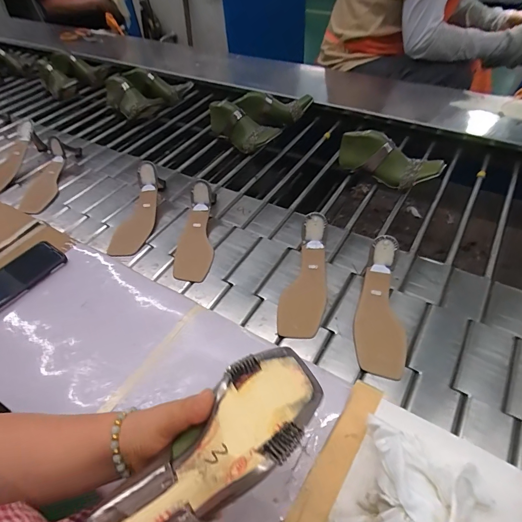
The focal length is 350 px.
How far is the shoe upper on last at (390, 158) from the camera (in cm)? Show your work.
Edge pixels: (342, 135), (440, 174)
Physical span: about 23.2 cm
Span in the image = sqrt((440 - 342)^2 + (174 - 135)^2) = 105 px
Distance from the camera = focal length * physical span / span in the image = 350 * 23.2 / 105 = 77.3 cm
